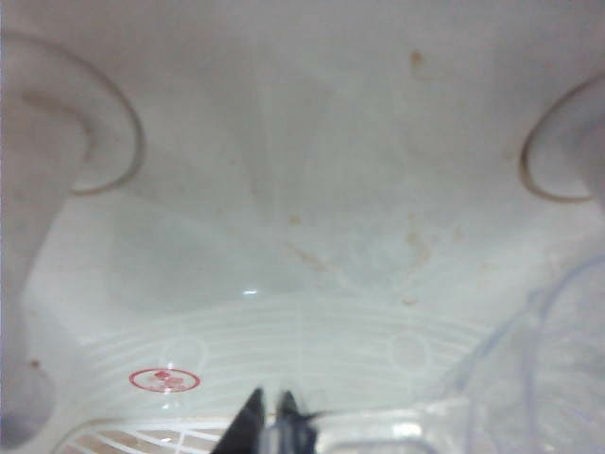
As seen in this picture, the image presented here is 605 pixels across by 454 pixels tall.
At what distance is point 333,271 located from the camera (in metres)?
0.112

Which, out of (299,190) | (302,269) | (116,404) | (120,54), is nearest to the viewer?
(120,54)

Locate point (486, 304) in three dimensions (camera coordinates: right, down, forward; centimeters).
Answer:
(5.2, 2.2, 12.7)

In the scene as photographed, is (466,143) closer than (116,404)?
Yes

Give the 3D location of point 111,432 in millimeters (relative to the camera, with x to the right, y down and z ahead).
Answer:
(-90, 92, 194)

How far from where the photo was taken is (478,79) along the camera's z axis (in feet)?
0.232

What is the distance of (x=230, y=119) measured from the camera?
0.074m

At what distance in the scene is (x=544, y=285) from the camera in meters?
0.117

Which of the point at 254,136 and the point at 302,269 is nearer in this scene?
the point at 254,136

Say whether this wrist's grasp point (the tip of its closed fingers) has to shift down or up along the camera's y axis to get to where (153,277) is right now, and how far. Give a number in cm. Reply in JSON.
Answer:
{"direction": "up", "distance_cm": 2.5}

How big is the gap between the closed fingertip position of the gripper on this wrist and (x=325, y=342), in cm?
5.0

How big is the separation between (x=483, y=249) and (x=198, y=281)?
0.238 feet

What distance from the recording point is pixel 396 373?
161 millimetres

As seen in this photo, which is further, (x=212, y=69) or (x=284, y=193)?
(x=284, y=193)

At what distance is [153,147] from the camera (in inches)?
3.07

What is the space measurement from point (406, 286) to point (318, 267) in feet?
0.089

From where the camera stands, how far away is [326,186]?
88 mm

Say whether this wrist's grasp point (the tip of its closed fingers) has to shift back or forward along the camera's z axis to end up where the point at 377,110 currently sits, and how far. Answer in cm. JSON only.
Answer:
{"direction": "back", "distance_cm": 2.1}

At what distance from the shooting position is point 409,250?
0.348 ft

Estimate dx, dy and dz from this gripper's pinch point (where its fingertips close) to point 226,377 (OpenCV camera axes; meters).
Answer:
(-0.022, 0.018, 0.067)

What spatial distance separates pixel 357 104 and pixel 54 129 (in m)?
0.051

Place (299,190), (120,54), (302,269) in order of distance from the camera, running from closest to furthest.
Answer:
(120,54) < (299,190) < (302,269)

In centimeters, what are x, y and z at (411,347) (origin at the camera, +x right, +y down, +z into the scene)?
(3.4, 4.0, 14.5)

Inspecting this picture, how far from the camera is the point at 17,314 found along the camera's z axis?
11.7 cm

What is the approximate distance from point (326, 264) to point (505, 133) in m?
0.051

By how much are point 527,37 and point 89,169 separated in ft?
0.257

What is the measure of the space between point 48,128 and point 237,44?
3.5 centimetres
